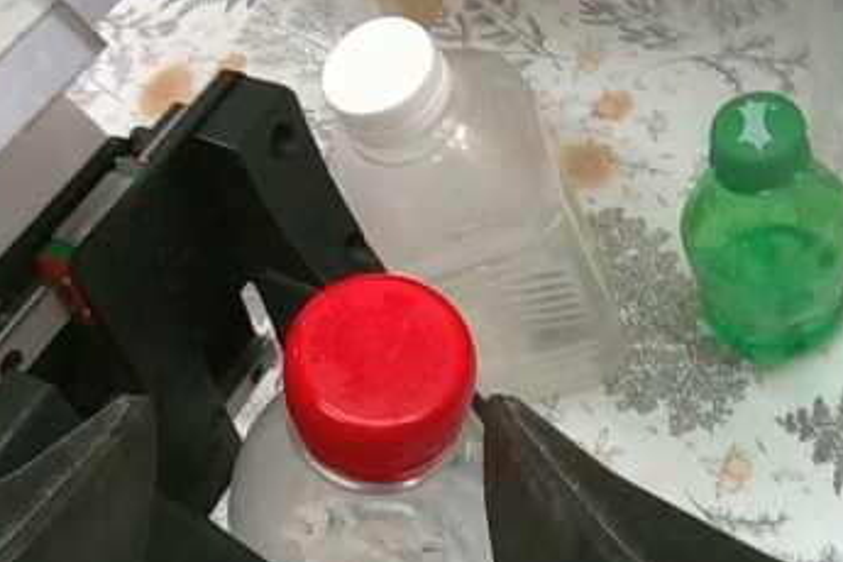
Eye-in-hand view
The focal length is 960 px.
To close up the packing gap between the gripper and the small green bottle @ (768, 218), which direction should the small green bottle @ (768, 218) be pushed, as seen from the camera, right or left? left
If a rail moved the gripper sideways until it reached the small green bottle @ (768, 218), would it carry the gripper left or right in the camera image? right
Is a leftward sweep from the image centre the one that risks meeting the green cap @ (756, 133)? no
